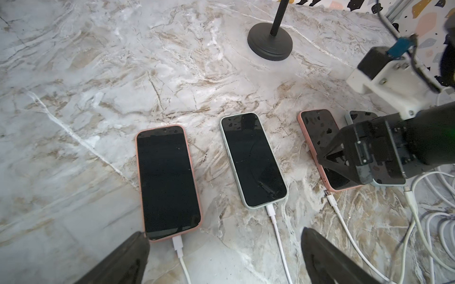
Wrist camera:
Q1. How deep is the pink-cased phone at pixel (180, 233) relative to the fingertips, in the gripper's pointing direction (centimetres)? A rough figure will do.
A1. Roughly 7 cm.

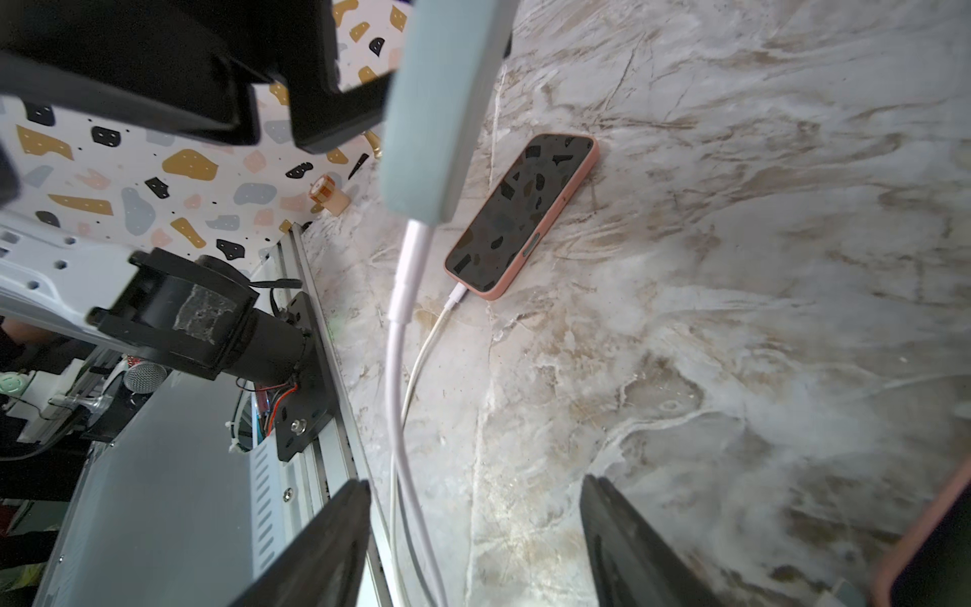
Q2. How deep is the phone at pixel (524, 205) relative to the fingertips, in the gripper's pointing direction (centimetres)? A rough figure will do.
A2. Roughly 22 cm.

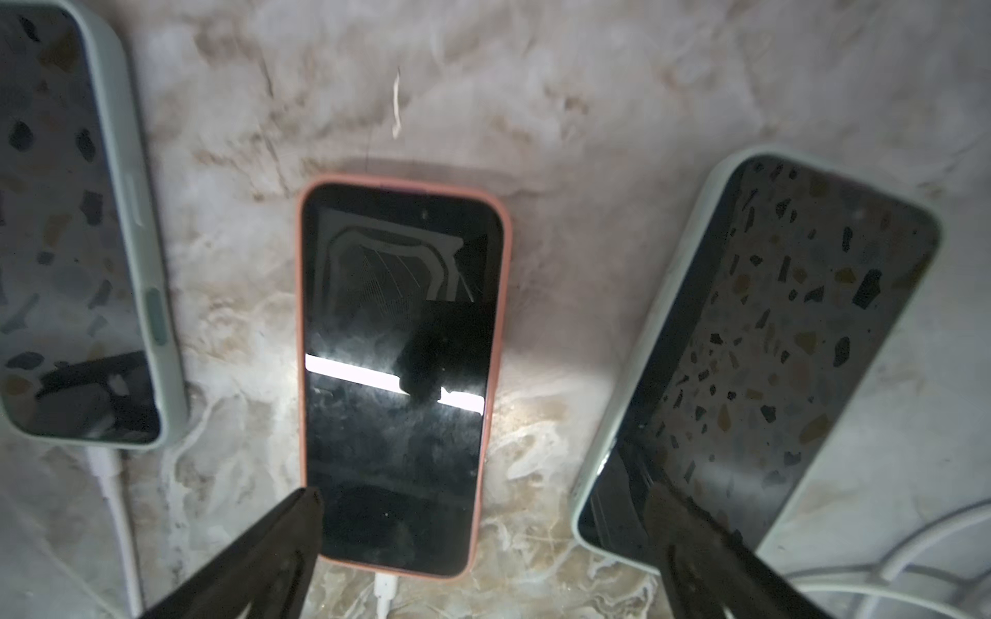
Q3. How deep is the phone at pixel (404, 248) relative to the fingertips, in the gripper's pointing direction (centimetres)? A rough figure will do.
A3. Roughly 5 cm.

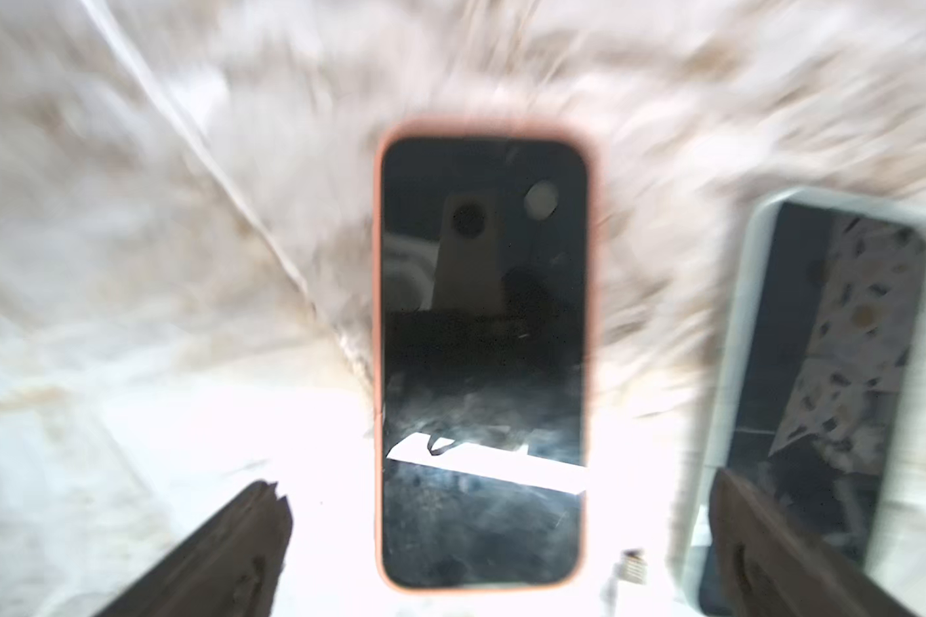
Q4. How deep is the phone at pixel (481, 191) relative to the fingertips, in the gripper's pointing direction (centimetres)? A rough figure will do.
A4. Roughly 7 cm.

